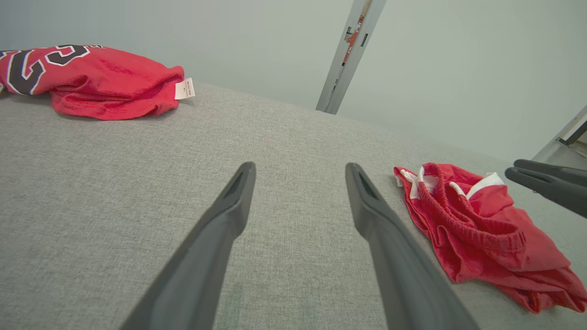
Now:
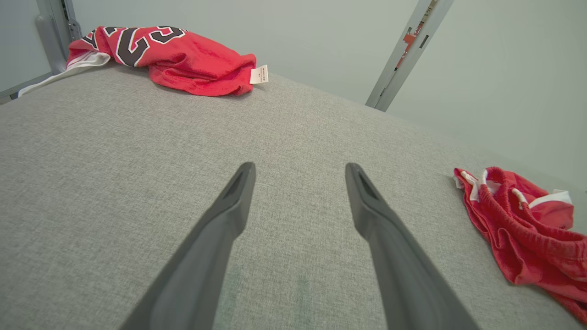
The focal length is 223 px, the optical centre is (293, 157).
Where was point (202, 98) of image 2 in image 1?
[114, 123]
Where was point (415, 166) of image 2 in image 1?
hidden
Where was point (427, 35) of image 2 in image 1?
[366, 33]
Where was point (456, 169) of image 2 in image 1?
[395, 168]
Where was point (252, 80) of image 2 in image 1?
[177, 96]
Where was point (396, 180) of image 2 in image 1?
[335, 189]
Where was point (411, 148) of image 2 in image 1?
[352, 150]
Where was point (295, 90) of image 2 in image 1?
[230, 101]
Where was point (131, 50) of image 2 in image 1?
[25, 76]
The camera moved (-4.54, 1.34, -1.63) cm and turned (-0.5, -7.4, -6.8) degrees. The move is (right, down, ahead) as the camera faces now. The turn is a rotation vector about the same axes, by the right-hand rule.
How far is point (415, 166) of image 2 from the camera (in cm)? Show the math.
Same point in image 1: hidden, so can't triangulate
Depth ≈ 29.5 cm
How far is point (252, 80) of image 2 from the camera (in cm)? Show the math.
Same point in image 1: (177, 96)
Lens distortion: small
With the camera's turn undone = (177, 96) rotated by (0.5, 7.4, 6.8) degrees = (219, 86)
Disparity in x = 219 - 252 = -33 px
Pixels from centre = 219 - 293 = -74 px
Depth = (focal length · move right - pixels from centre · move ahead) / disparity = (223 · (-4.54) - (-74) · (-1.63)) / (-33) = (-1012.42 - 120.62) / (-33) = -1133.04 / (-33) = 34.3 cm
